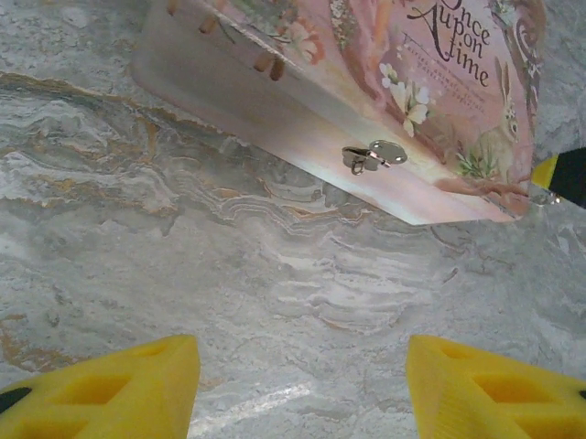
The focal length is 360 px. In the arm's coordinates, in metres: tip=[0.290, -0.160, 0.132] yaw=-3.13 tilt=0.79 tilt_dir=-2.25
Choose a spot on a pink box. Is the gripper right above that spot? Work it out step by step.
Pink box: pixel (302, 73)
Where the gripper would land: (181, 310)
Error right in the picture ≈ 0.021 m
Error up in the picture ≈ 0.100 m
Picture right, in the arm's axes = (cos(yaw), sin(yaw)) = (cos(-3.13), sin(-3.13)) = (-1.000, -0.012)
Picture up, in the arm's axes = (-sin(yaw), cos(yaw)) = (0.012, -1.000)
Move = error right · picture right + error up · picture up = 0.021 · (-1.000, -0.012) + 0.100 · (0.012, -1.000) = (-0.020, -0.100) m
Target = tip + move = (0.290, -0.160) + (-0.020, -0.100) = (0.270, -0.260) m
Length of the move = √((-0.020)² + (-0.100)²) = 0.102 m
Lined up (within 0.02 m)? 0.102 ≥ 0.02, so no
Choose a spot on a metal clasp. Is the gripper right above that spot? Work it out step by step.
Metal clasp: pixel (371, 156)
Where the gripper would land: (181, 310)
Error right in the picture ≈ 0.075 m
Error up in the picture ≈ 0.079 m
Picture right, in the arm's axes = (cos(yaw), sin(yaw)) = (cos(-3.13), sin(-3.13)) = (-1.000, -0.012)
Picture up, in the arm's axes = (-sin(yaw), cos(yaw)) = (0.012, -1.000)
Move = error right · picture right + error up · picture up = 0.075 · (-1.000, -0.012) + 0.079 · (0.012, -1.000) = (-0.074, -0.080) m
Target = tip + move = (0.290, -0.160) + (-0.074, -0.080) = (0.216, -0.240) m
Length of the move = √((-0.074)² + (-0.080)²) = 0.109 m
Lined up (within 0.02 m)? 0.109 ≥ 0.02, so no
